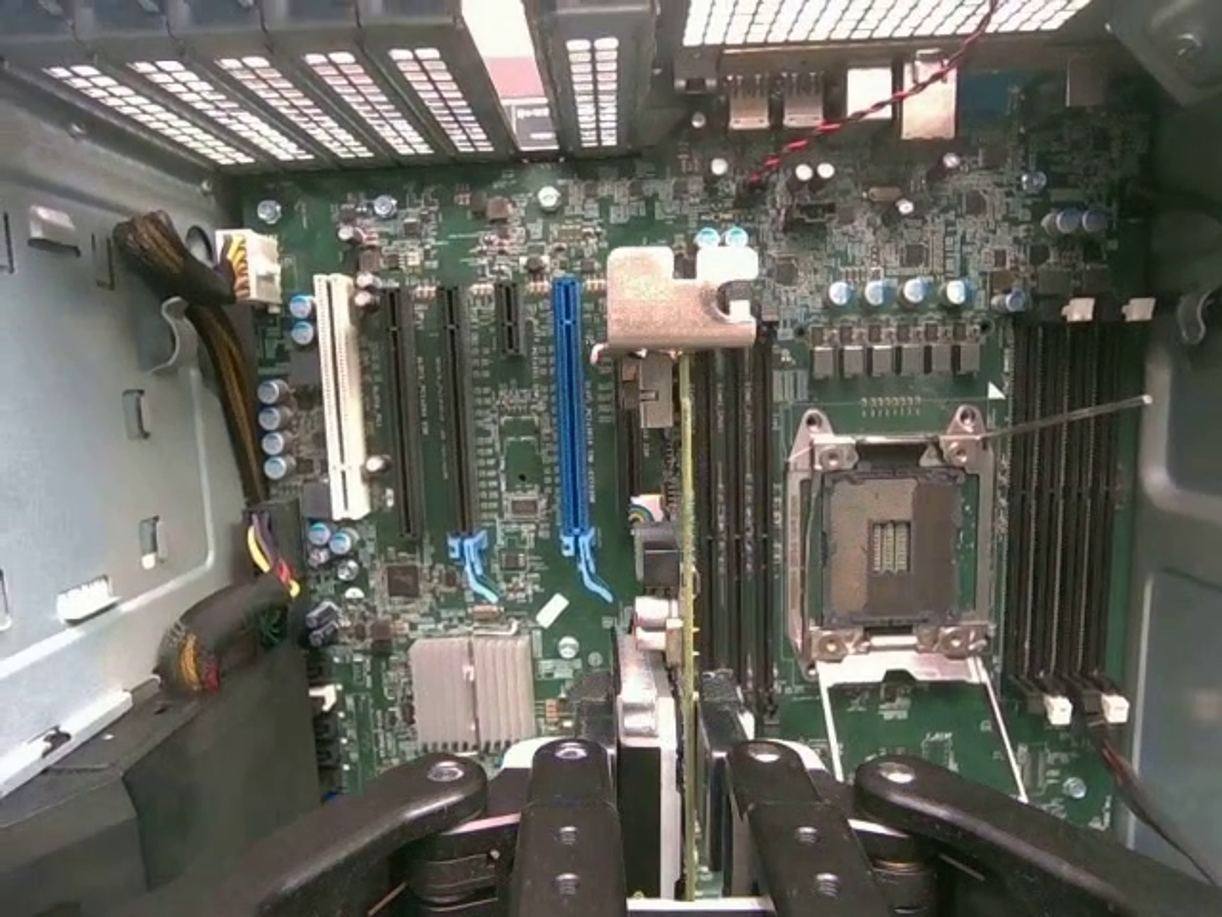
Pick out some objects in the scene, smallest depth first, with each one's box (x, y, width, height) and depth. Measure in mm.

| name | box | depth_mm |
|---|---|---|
| black cable bundle | [113, 212, 154, 292] | 202 |
| black cable bundle | [157, 571, 133, 122] | 216 |
| black cable bundle | [1086, 718, 136, 168] | 253 |
| green computer motherboard | [244, 75, 904, 752] | 260 |

